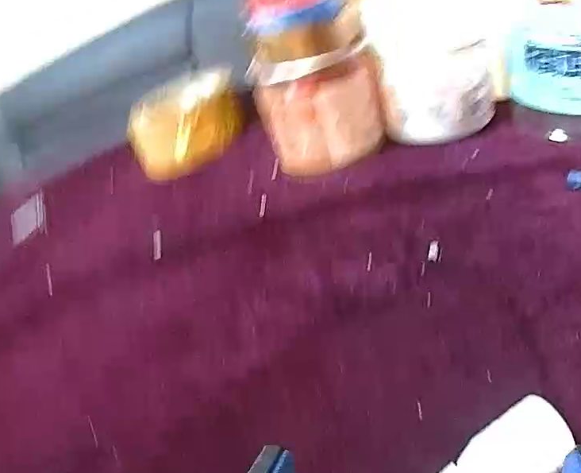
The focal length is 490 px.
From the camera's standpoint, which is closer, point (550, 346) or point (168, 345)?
point (550, 346)

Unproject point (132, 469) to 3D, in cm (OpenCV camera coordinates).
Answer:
(-8.1, 10.3, 20.4)

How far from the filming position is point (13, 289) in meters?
0.39

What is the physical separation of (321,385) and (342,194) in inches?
5.73

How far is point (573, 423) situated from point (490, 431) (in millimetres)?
34

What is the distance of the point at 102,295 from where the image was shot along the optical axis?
323mm

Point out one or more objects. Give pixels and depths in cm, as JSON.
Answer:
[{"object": "purple cloth", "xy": [343, 350], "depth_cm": 21.7}]

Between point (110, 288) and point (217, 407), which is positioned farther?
point (110, 288)

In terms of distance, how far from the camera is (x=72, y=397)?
256 millimetres

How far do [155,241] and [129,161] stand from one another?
0.629 feet

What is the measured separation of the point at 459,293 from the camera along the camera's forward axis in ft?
0.72

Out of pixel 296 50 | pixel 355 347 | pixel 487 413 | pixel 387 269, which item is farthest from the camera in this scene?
pixel 296 50

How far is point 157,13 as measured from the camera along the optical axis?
123.7cm

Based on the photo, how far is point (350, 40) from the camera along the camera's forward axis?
0.30m

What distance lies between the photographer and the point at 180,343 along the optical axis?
0.26 metres

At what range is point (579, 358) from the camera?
170 mm

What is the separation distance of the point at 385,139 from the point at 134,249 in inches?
7.88

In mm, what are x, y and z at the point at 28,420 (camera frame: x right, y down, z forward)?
(-169, 99, 255)
